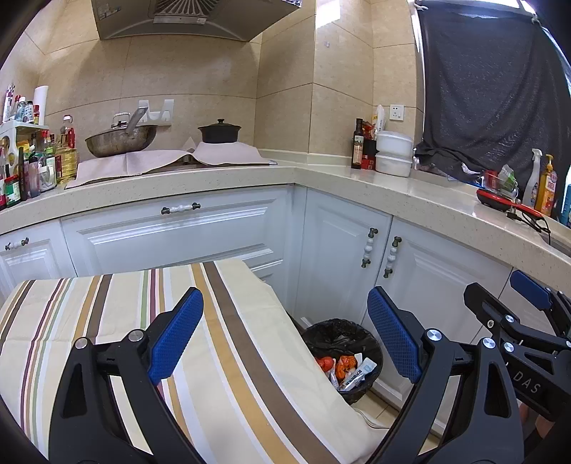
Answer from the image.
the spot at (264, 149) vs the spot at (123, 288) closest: the spot at (123, 288)
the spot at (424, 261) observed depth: 17.9 inches
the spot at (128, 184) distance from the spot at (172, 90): 28.8 inches
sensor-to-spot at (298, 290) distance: 36.4 inches
